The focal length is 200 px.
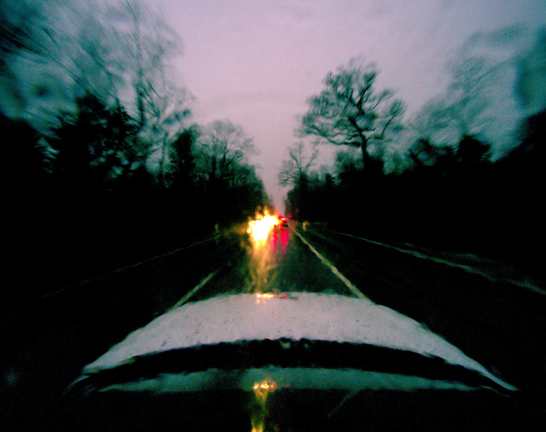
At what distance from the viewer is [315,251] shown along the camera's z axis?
865 centimetres

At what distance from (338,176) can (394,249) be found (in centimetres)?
2852

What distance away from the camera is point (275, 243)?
23055 millimetres

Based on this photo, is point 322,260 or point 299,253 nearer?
point 322,260

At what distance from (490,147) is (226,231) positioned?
21952mm

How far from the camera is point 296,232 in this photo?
61.0 ft

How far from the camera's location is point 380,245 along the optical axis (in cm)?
1055

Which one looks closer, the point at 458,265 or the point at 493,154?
the point at 458,265

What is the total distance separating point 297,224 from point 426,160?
1794 cm

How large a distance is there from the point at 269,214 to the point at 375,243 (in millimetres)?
13774

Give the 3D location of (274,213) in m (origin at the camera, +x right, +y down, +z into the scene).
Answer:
(-0.27, -0.08, 23.22)

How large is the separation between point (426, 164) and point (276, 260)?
26105 millimetres

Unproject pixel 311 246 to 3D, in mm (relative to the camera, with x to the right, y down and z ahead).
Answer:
(1703, 1538, 10194)

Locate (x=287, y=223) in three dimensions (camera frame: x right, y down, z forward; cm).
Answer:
(115, 100, 2314)

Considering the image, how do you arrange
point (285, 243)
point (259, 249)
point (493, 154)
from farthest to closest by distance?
1. point (285, 243)
2. point (493, 154)
3. point (259, 249)

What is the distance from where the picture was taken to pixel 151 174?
25.4 meters

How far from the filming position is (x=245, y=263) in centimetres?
680

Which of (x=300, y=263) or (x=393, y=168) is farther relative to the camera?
(x=393, y=168)

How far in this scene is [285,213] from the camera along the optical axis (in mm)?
23223

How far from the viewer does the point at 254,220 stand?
3968 cm

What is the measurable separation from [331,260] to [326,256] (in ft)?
1.82

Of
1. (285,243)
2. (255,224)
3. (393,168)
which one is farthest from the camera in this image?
(255,224)

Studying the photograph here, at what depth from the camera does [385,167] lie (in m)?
21.7
